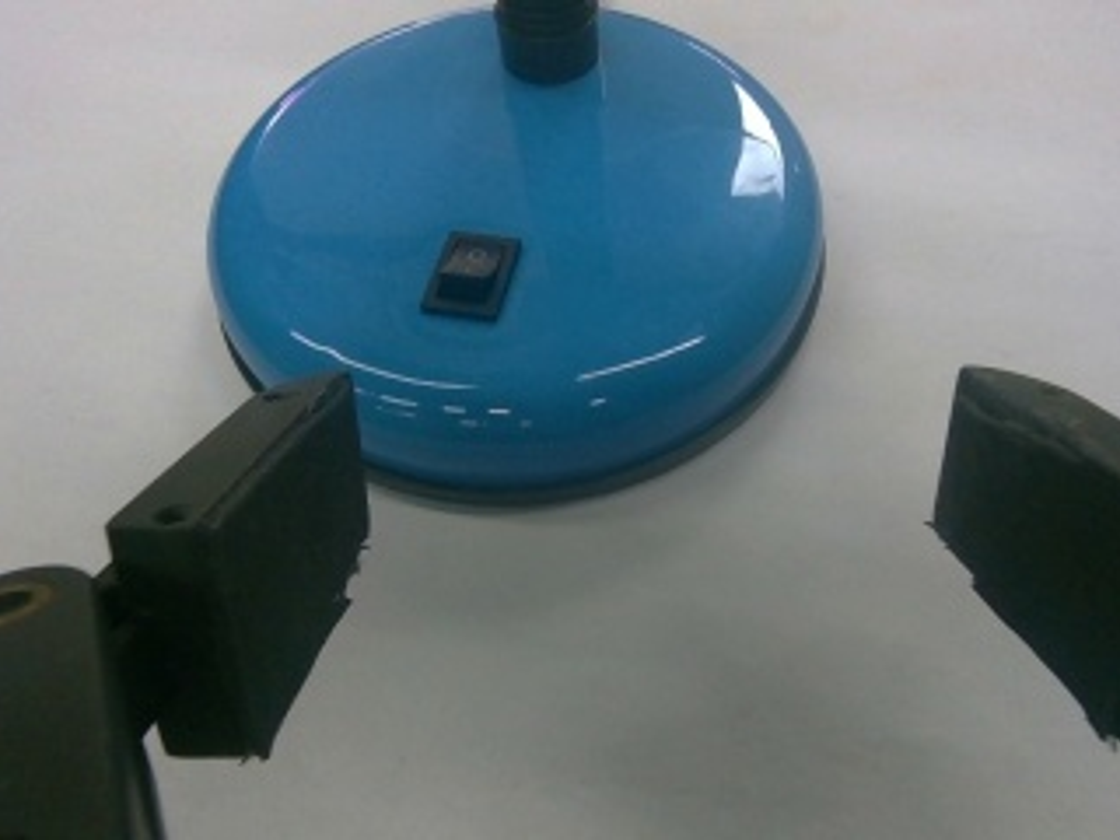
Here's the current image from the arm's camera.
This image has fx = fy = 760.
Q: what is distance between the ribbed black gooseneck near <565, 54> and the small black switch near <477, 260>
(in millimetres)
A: about 66 millimetres
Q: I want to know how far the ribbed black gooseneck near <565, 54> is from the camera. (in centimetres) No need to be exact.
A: about 18 centimetres
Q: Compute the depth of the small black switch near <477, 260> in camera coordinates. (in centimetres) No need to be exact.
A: about 15 centimetres
